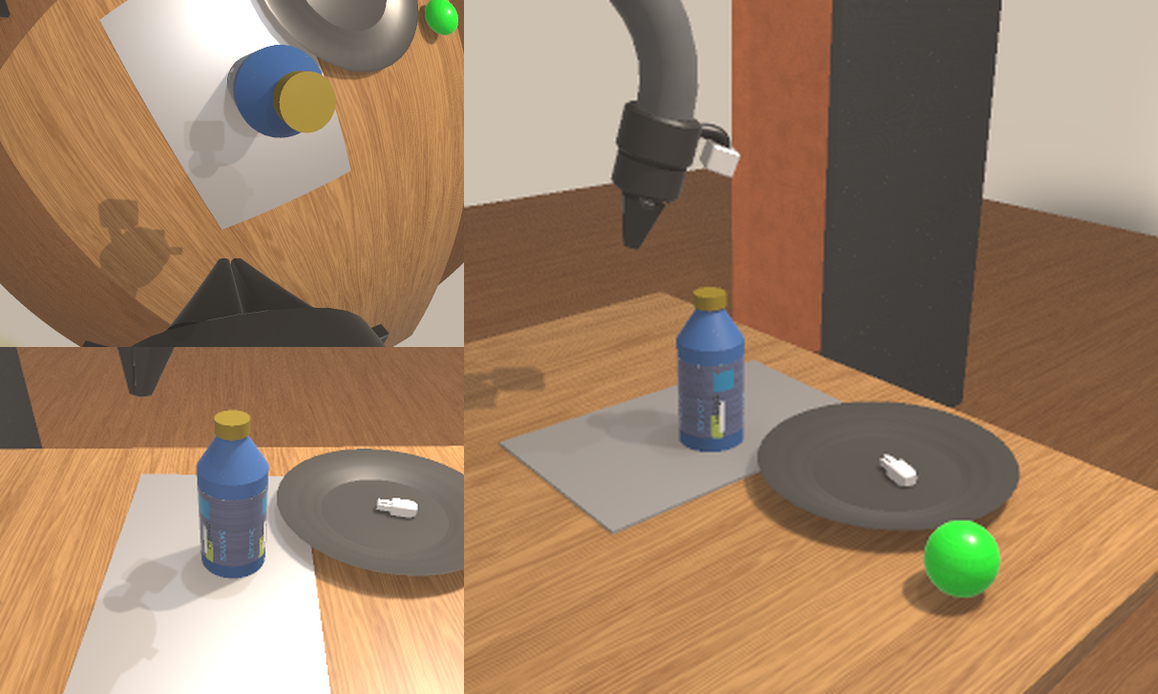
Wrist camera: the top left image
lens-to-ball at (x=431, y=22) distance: 18.1 cm
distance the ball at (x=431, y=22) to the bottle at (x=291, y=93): 32.0 cm
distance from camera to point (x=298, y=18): 19.5 cm
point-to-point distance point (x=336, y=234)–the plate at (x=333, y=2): 33.9 cm
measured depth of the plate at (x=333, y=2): 19.3 cm
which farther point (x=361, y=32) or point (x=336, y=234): point (x=336, y=234)
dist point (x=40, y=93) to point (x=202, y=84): 22.8 cm
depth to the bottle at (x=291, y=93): 9.9 cm
